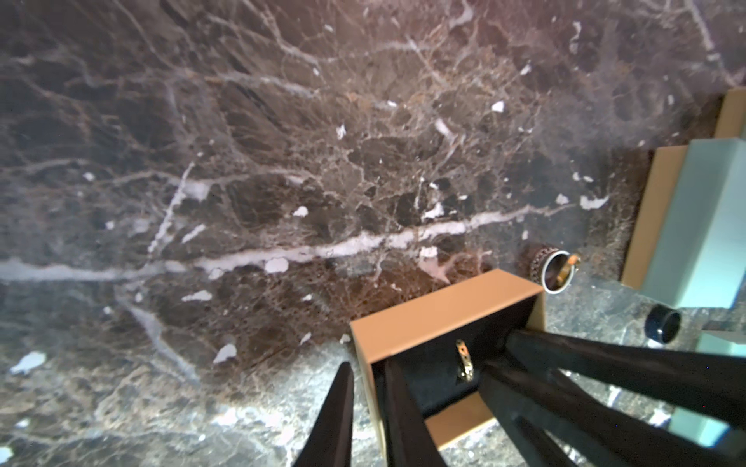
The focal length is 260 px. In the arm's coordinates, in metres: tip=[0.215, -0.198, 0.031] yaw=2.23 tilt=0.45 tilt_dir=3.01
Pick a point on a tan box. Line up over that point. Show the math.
Tan box: at (493, 295)
Where the gripper would land: (366, 374)
Error right in the picture ≈ 0.054 m
Error up in the picture ≈ 0.022 m
Picture right, in the arm's axes = (cos(yaw), sin(yaw)) = (cos(2.23), sin(2.23)) = (-0.612, 0.790)
Picture up, in the arm's axes = (-sin(yaw), cos(yaw)) = (-0.790, -0.612)
Move = error right × picture right + error up × picture up = 0.054 × (-0.612, 0.790) + 0.022 × (-0.790, -0.612) = (-0.050, 0.029) m
Target = tip + move = (0.215, -0.198) + (-0.050, 0.029) = (0.165, -0.169) m
Distance to move = √((-0.050)² + 0.029²) = 0.058 m
Lined up already (within 0.02 m)? 0.058 ≥ 0.02, so no
